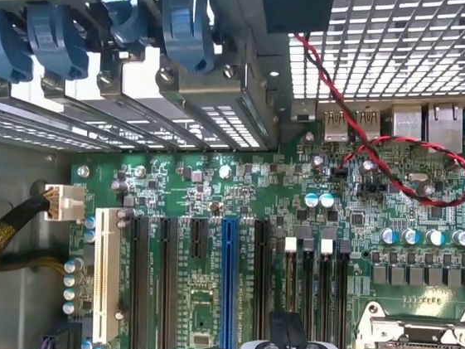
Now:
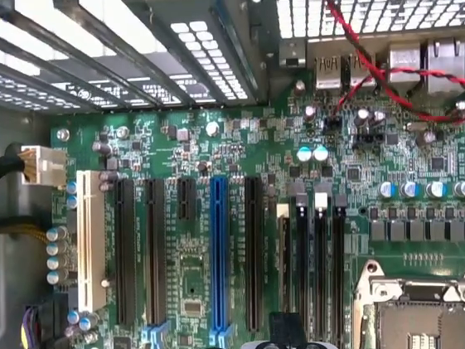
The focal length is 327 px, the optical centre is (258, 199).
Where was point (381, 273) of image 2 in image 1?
[382, 315]
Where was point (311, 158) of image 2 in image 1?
[318, 204]
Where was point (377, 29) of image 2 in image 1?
[382, 95]
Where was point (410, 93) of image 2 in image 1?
[412, 147]
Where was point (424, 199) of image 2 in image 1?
[424, 245]
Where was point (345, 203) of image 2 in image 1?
[349, 249]
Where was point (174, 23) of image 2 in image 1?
[202, 105]
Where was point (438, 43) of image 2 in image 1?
[437, 108]
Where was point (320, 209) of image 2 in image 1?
[325, 254]
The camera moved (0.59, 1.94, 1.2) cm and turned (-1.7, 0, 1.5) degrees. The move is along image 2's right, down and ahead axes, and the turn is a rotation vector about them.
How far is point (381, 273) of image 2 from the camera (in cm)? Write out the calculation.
In image 1: (382, 315)
Lens distortion: small
Corrected for the turn = (382, 315) rotated by (1.7, 0, -1.5) degrees = (384, 301)
Parallax in y = 301 - 273 = 28 px
Pixels from centre = 301 - 199 = 102 px
Depth = (focal length * move down - pixels from centre * move ahead) / parallax = (327 * 1.94 - 102 * 1.2) / 28 = (634.38 - 122.4) / 28 = 511.98 / 28 = 18.3 cm
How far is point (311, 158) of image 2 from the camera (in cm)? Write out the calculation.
In image 1: (318, 204)
Lens distortion: small
Corrected for the turn = (318, 204) rotated by (1.7, 0, -1.5) degrees = (318, 193)
Parallax in y = 193 - 158 = 35 px
Pixels from centre = 193 - 199 = -6 px
Depth = (focal length * move down - pixels from centre * move ahead) / parallax = (327 * 1.94 - (-6) * 1.2) / 35 = (634.38 - (-7.2)) / 35 = 641.58 / 35 = 18.3 cm
